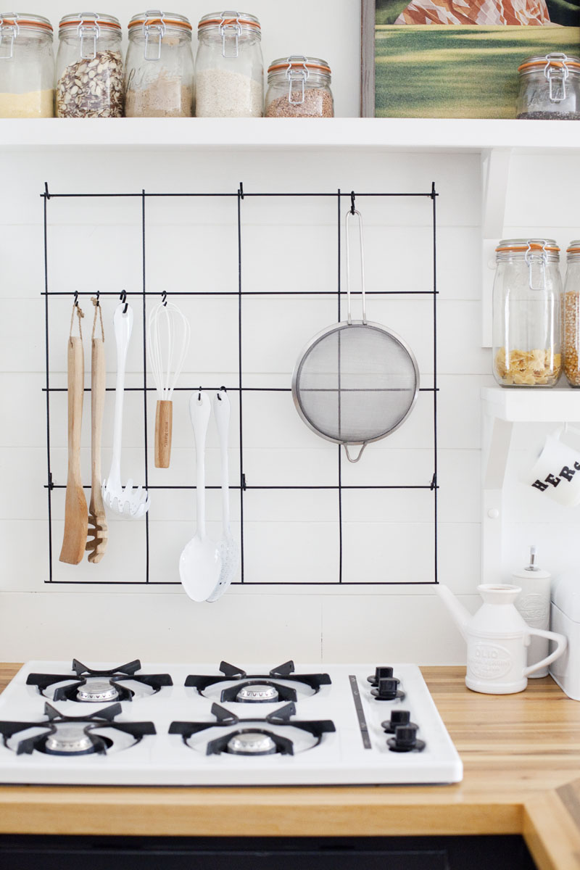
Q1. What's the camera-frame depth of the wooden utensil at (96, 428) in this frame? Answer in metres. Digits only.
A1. 1.70

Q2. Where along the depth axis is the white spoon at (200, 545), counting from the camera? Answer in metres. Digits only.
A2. 1.73

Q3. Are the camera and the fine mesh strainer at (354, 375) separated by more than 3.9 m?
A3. Nope.

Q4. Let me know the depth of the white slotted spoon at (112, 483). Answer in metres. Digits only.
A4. 1.69

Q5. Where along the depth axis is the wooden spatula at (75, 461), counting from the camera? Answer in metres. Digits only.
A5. 1.70

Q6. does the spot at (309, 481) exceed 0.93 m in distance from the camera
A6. Yep.

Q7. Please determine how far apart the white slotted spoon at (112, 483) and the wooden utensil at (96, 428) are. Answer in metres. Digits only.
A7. 0.08

